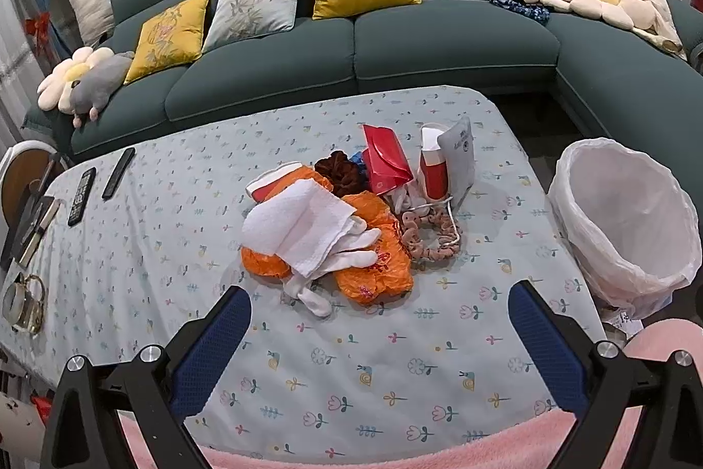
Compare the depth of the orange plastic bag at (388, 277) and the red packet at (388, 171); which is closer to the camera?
the orange plastic bag

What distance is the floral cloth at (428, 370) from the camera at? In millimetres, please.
260 millimetres

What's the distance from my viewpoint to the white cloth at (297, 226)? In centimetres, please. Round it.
33 centimetres

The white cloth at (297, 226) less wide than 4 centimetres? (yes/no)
no

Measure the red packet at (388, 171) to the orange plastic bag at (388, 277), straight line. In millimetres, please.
119 millimetres

